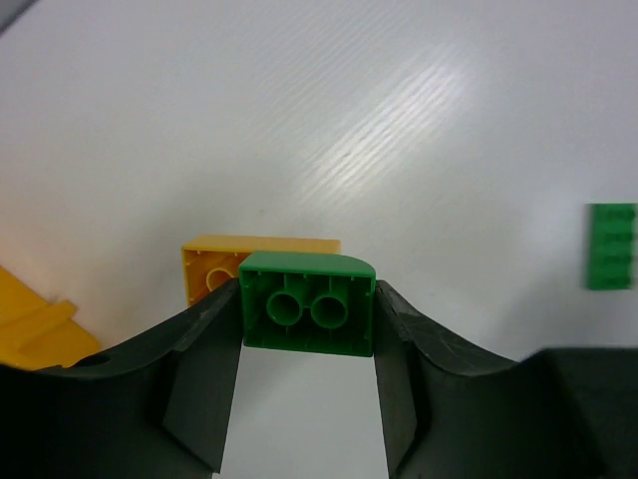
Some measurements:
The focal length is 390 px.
Which sits further from the lens, point column 54, row 108 or point column 602, row 286? Answer: Point column 602, row 286
Is it the case that the blocky green lego @ column 306, row 304 is closer to the camera than the yellow lego @ column 212, row 264? Answer: Yes
the flat green lego @ column 610, row 246 vs the yellow bin @ column 30, row 324, which is further away Answer: The flat green lego
what is distance of point column 477, row 218 to the camera
No need to be exact. Answer: ~28 cm
